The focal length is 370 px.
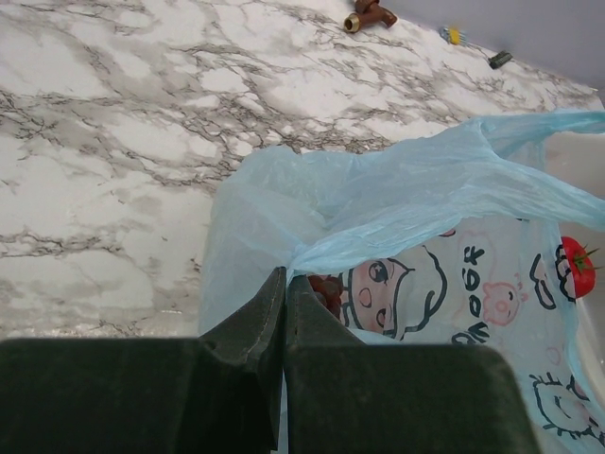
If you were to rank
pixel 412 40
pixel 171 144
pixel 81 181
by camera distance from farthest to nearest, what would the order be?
pixel 412 40, pixel 171 144, pixel 81 181

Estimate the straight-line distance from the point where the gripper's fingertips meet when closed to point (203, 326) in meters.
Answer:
0.18

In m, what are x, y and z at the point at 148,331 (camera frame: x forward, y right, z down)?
(0.315, -0.134, 0.085)

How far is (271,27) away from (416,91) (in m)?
0.24

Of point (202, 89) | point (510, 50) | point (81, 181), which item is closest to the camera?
point (81, 181)

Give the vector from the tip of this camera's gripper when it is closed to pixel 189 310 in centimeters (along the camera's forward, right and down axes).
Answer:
(18.4, -9.8, 5.3)

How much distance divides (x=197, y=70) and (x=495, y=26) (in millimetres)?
590

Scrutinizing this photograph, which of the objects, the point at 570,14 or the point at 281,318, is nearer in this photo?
the point at 281,318

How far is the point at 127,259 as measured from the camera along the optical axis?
13.04 inches

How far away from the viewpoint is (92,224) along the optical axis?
0.33 metres

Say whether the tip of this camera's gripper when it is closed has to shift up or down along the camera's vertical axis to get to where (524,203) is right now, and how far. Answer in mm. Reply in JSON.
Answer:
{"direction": "up", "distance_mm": 32}

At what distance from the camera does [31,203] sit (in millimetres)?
320

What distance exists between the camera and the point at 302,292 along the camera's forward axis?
0.12 m

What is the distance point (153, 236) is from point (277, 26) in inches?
14.32

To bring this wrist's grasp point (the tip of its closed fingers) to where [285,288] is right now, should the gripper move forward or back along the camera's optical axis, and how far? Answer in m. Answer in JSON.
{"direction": "back", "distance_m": 0.029}

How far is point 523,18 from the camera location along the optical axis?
68.6cm

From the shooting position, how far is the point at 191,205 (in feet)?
1.23

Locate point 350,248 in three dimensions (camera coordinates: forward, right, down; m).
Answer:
(0.155, 0.019, 0.007)

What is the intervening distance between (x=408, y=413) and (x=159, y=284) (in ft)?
1.10

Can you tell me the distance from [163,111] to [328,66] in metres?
0.25

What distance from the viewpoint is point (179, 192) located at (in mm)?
374

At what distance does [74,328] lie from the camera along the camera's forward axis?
29.6 centimetres

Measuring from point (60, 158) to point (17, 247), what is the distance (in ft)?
0.30

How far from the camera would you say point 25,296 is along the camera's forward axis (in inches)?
11.51

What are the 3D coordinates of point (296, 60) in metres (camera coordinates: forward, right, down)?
(0.514, -0.012, -0.239)

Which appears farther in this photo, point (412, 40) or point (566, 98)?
point (566, 98)

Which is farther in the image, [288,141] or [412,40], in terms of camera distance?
[412,40]
